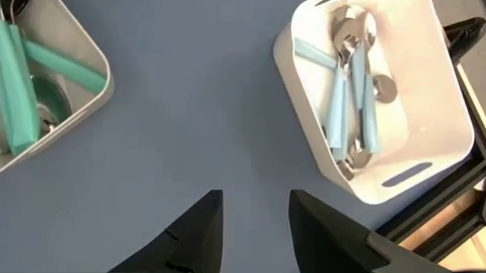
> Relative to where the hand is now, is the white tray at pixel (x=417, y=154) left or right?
right
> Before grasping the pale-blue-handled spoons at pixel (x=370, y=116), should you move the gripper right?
yes
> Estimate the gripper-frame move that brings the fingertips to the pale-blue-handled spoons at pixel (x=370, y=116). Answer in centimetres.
right by 14.1 cm, down by 3.4 cm and forward by 25.8 cm
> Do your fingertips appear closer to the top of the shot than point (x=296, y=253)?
yes
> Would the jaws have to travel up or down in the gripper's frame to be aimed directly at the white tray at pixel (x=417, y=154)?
down
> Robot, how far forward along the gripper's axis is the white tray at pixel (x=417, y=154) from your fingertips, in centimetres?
24.5 cm
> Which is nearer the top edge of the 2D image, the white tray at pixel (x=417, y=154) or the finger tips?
the white tray at pixel (x=417, y=154)
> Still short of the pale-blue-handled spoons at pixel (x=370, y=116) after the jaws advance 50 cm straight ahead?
no
